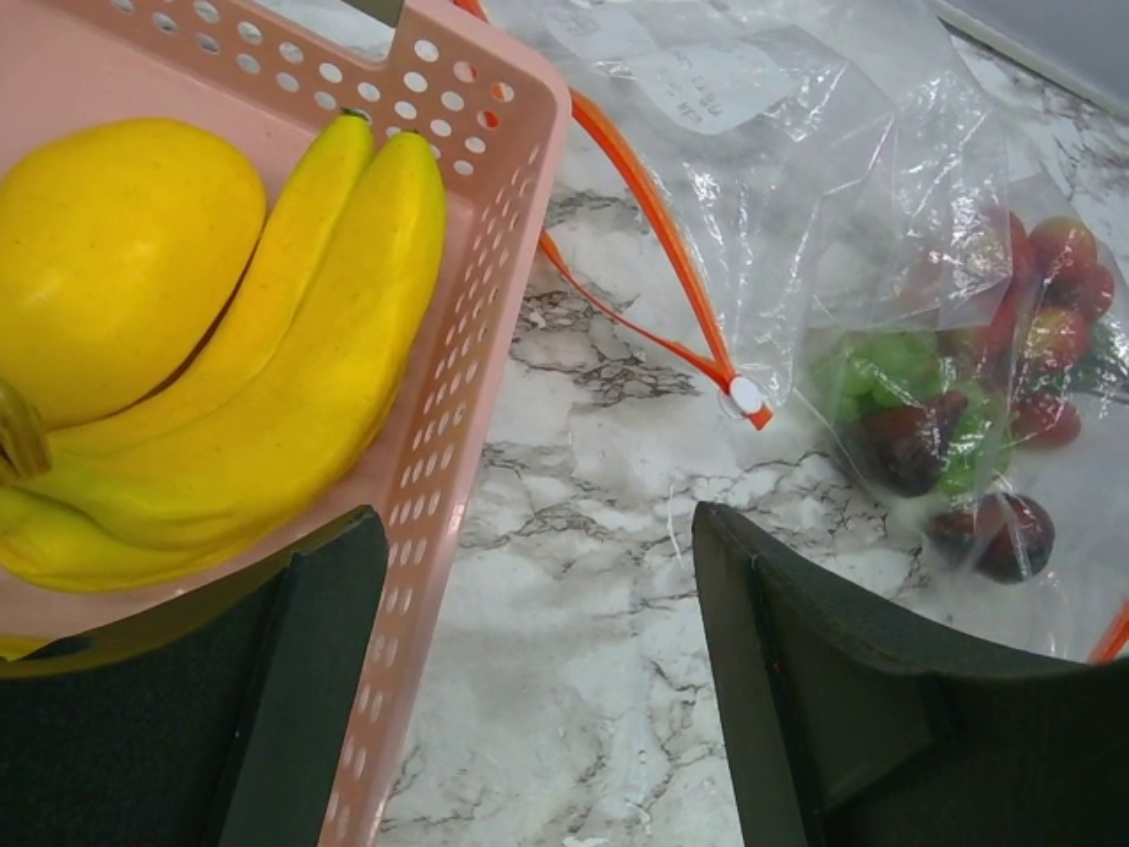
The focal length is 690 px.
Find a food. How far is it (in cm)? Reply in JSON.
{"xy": [131, 219], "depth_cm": 19.9}
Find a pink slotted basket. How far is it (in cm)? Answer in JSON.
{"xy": [224, 66], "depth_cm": 26.5}
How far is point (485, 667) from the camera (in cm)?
27.6
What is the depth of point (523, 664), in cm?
28.3
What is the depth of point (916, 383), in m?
0.357
